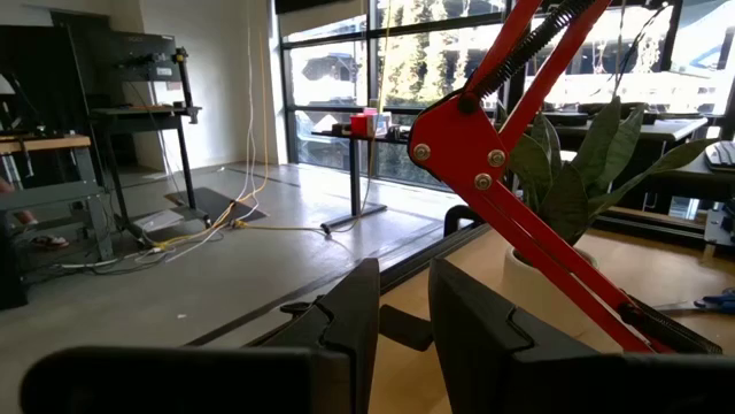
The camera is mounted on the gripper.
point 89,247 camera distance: 2.5 meters.
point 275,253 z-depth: 2.5 meters.
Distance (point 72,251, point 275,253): 1.4 meters.
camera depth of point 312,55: 4.4 meters.
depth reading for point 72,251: 2.5 meters.
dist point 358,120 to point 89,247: 2.1 meters.
